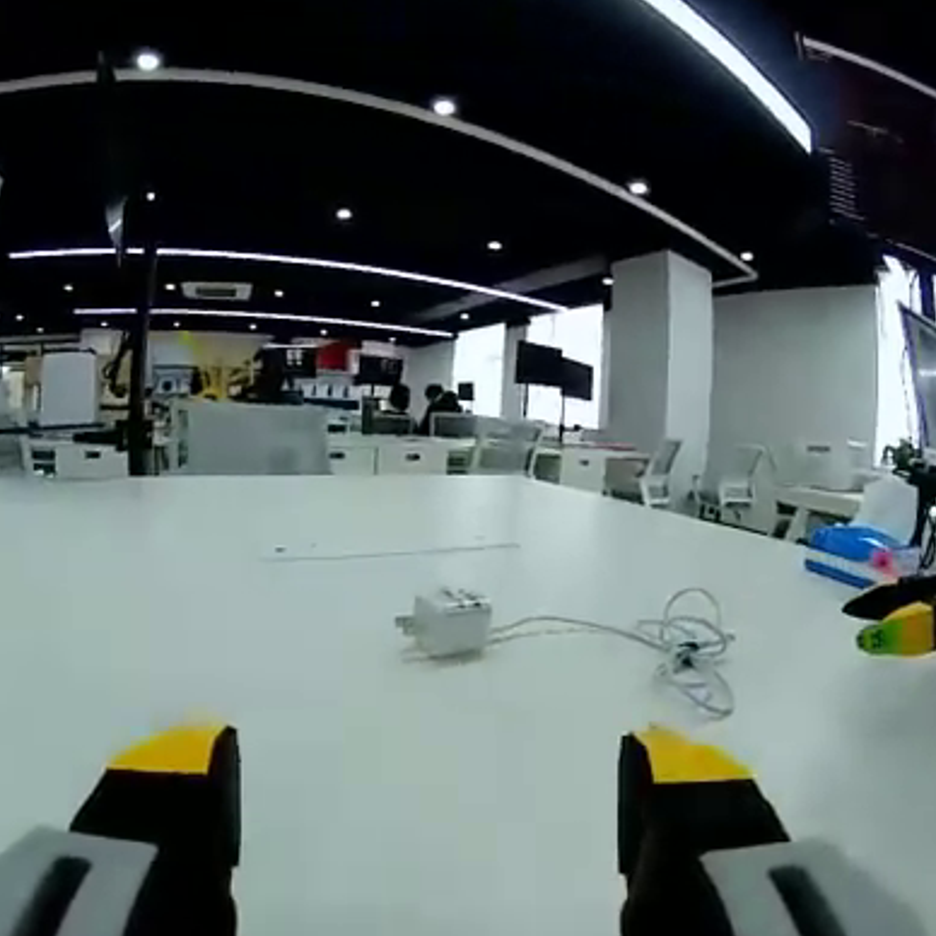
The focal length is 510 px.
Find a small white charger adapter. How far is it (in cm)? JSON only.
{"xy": [447, 618], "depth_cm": 29.2}
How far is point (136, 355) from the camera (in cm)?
91.8
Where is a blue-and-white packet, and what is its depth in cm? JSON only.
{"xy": [852, 543], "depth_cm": 43.3}
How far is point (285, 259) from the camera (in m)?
4.732
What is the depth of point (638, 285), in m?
4.134
